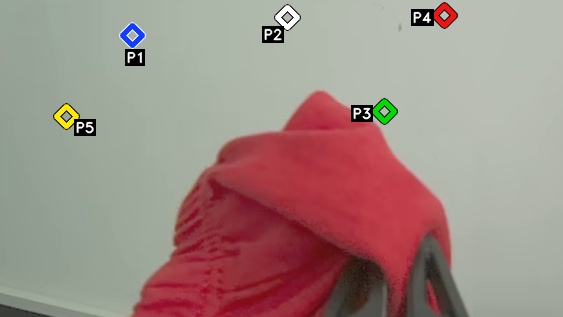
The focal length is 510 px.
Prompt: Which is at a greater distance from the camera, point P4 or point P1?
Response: Point P1.

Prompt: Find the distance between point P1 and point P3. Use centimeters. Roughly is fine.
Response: 33 cm.

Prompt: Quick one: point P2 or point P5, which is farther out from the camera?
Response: Point P5.

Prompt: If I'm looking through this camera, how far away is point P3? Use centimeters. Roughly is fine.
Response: 65 cm.

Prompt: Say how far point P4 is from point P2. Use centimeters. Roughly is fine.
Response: 19 cm.

